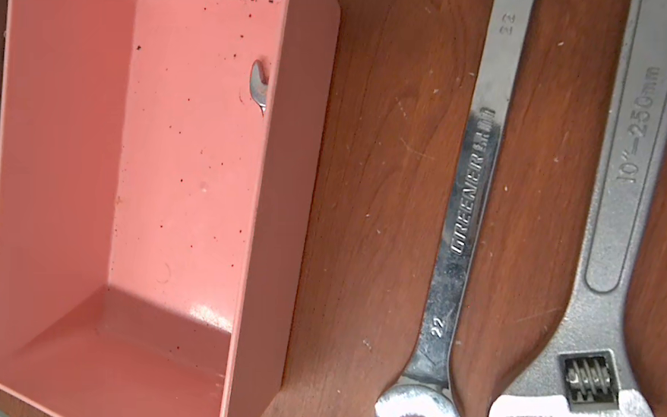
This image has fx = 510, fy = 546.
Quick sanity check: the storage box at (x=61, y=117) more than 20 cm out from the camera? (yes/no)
yes
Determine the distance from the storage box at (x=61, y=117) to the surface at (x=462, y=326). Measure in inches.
roughly 9.4 in
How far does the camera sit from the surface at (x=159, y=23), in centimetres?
roughly 31.0 cm
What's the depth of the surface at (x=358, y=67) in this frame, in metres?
roughly 0.272 m
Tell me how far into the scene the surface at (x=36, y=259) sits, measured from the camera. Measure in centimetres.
roughly 27.2 cm
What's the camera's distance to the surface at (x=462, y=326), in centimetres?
roughly 25.9 cm
